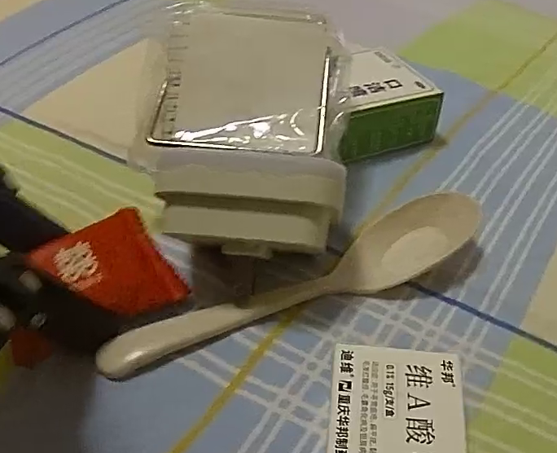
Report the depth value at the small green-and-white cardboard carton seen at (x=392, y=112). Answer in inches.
Approximately 11.1 in

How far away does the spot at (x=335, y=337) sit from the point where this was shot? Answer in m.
Approximately 0.213 m

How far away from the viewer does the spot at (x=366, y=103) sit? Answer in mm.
Approximately 275 mm

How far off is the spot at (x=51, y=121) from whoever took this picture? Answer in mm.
Approximately 324 mm

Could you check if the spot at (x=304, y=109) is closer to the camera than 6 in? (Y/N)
N

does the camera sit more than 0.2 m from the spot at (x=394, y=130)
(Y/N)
Y

